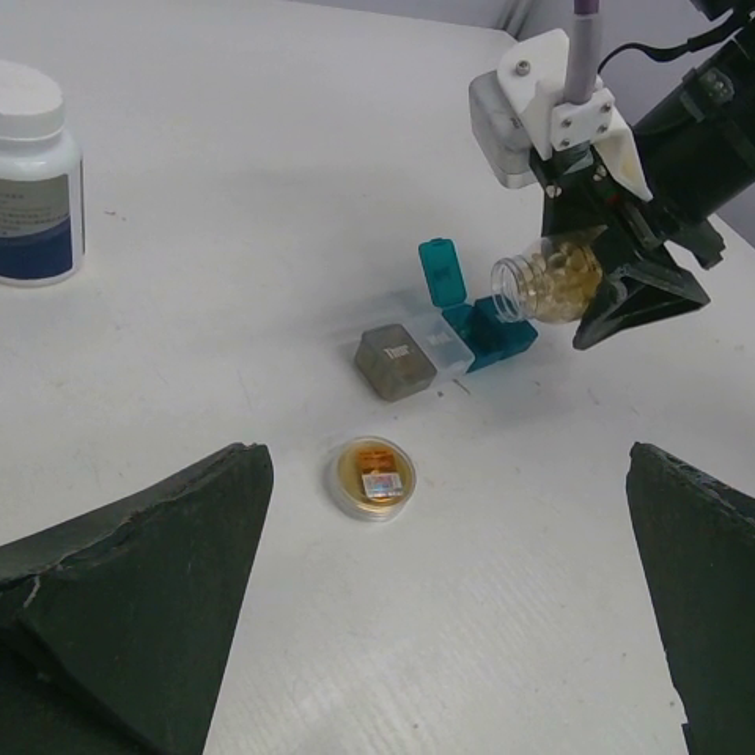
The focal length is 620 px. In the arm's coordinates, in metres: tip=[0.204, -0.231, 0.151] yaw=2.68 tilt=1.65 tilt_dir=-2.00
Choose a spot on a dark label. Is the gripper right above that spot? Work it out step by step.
Dark label: pixel (16, 228)
Where the gripper would land: (311, 651)
Gap right in the picture ≈ -0.163 m
Gap up in the picture ≈ 0.140 m
Picture right, in the arm's axes = (cos(yaw), sin(yaw)) = (cos(2.68), sin(2.68)) = (-0.895, 0.445)
Picture up, in the arm's axes = (-sin(yaw), cos(yaw)) = (-0.445, -0.895)
Move = gap right × picture right + gap up × picture up = -0.163 × (-0.895, 0.445) + 0.140 × (-0.445, -0.895) = (0.084, -0.198) m
Goal = tip + move = (0.204, -0.231) + (0.084, -0.198) = (0.288, -0.429) m
Length of the move = √(0.084² + (-0.198)²) = 0.215 m
Lined up (within 0.02 m)? 0.215 ≥ 0.02, so no
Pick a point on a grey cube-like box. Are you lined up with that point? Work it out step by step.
Grey cube-like box: pixel (394, 359)
Where the gripper would land: (311, 651)
Gap right in the picture ≈ 0.014 m
Gap up in the picture ≈ 0.143 m
Picture right, in the arm's axes = (cos(yaw), sin(yaw)) = (cos(2.68), sin(2.68)) = (-0.895, 0.445)
Picture up, in the arm's axes = (-sin(yaw), cos(yaw)) = (-0.445, -0.895)
Move = gap right × picture right + gap up × picture up = 0.014 × (-0.895, 0.445) + 0.143 × (-0.445, -0.895) = (-0.076, -0.122) m
Goal = tip + move = (0.204, -0.231) + (-0.076, -0.122) = (0.128, -0.353) m
Length of the move = √((-0.076)² + (-0.122)²) = 0.144 m
Lined up (within 0.02 m)? 0.144 ≥ 0.02, so no
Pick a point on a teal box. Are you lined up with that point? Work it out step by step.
Teal box: pixel (491, 334)
Where the gripper would land: (311, 651)
Gap right in the picture ≈ 0.073 m
Gap up in the picture ≈ 0.192 m
Picture right, in the arm's axes = (cos(yaw), sin(yaw)) = (cos(2.68), sin(2.68)) = (-0.895, 0.445)
Picture up, in the arm's axes = (-sin(yaw), cos(yaw)) = (-0.445, -0.895)
Move = gap right × picture right + gap up × picture up = 0.073 × (-0.895, 0.445) + 0.192 × (-0.445, -0.895) = (-0.151, -0.139) m
Goal = tip + move = (0.204, -0.231) + (-0.151, -0.139) = (0.053, -0.370) m
Length of the move = √((-0.151)² + (-0.139)²) = 0.205 m
Lined up (within 0.02 m)? 0.205 ≥ 0.02, so no
